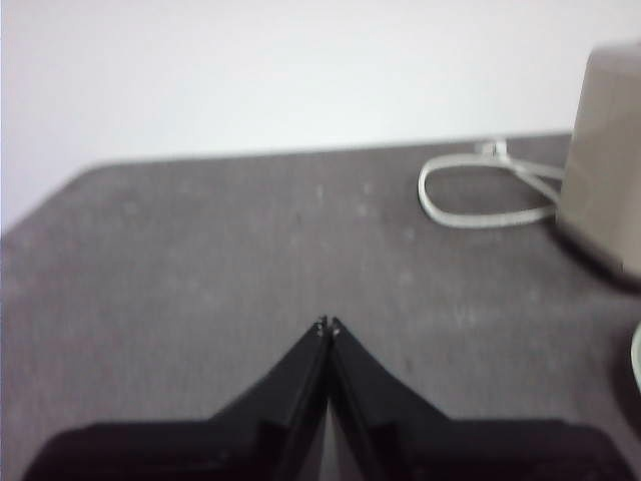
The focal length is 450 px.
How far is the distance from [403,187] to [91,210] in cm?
40.0

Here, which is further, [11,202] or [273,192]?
[11,202]

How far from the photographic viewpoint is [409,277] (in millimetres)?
409

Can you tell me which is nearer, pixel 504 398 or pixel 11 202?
pixel 504 398

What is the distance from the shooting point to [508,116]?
783 millimetres

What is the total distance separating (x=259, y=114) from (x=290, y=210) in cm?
27.3

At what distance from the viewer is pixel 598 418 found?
26.6 cm

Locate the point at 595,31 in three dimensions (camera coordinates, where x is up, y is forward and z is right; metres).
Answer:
(0.333, 0.723, 0.425)

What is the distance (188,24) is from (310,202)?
35.0 cm

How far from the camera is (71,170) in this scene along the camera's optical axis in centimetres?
77.3

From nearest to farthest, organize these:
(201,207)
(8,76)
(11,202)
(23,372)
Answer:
(23,372) → (201,207) → (8,76) → (11,202)

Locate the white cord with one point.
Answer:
(480, 189)

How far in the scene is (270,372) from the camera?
0.10 m

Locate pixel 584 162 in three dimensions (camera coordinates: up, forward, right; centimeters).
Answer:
(6.8, 39.4, 22.1)

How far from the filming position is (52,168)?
30.27 inches

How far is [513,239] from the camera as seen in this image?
18.07 inches

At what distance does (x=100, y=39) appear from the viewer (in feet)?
2.24

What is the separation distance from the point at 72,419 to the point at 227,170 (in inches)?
18.29
